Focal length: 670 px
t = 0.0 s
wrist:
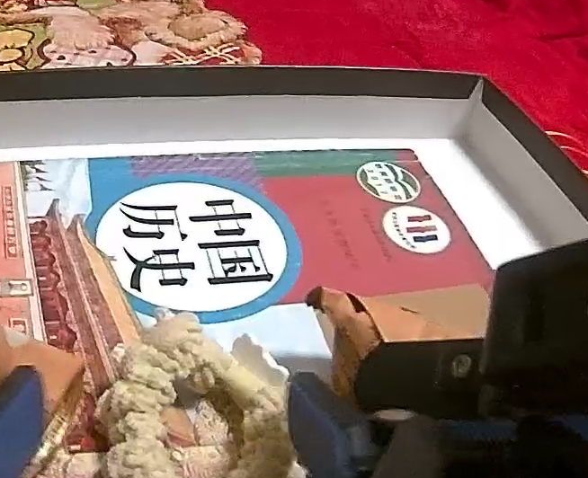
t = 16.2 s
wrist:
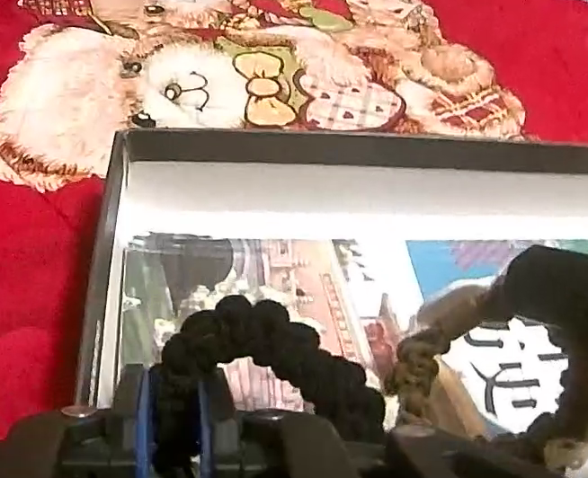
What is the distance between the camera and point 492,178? Roughly 10.8 inches.
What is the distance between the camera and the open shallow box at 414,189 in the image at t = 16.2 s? Roughly 10.6 inches.
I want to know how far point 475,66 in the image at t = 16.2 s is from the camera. Roughly 16.3 inches.
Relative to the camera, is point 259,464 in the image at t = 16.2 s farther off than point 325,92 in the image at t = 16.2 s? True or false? False.
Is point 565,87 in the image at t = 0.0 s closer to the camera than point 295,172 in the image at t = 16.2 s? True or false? False.
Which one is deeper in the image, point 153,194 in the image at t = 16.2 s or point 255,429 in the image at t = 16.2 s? Point 153,194 in the image at t = 16.2 s.
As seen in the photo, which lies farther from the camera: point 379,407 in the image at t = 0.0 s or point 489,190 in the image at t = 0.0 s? Point 489,190 in the image at t = 0.0 s.
